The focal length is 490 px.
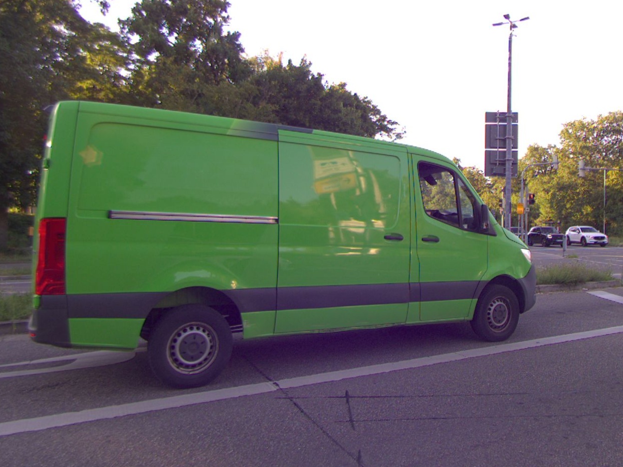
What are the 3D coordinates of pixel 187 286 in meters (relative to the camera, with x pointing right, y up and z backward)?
(-1.12, -0.46, -4.73)

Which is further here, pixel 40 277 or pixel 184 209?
pixel 184 209

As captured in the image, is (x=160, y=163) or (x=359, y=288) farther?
(x=359, y=288)

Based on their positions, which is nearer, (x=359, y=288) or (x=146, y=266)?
(x=146, y=266)

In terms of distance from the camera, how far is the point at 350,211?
511cm

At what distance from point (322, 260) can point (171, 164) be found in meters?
1.61

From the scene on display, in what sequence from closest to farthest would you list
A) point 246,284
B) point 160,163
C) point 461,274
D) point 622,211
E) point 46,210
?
point 46,210, point 160,163, point 246,284, point 461,274, point 622,211

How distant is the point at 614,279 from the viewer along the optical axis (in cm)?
1140

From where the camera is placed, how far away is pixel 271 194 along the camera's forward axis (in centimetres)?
476

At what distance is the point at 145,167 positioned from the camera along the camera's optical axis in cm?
434

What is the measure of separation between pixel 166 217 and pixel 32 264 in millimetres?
983

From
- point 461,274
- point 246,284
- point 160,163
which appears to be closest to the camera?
point 160,163

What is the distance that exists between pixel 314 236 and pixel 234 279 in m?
0.85

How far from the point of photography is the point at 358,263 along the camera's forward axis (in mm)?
5090

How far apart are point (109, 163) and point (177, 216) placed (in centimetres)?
66

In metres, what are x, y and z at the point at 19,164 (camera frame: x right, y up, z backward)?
(-2.16, 0.50, -4.02)

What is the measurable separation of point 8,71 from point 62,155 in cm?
1877

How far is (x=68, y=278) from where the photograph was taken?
411 cm

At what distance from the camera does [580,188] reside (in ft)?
232

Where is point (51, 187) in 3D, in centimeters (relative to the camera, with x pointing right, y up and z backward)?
(-197, 34, -409)

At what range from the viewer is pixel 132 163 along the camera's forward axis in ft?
14.1

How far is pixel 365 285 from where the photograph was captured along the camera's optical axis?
16.9 ft

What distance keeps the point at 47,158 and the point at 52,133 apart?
0.63ft
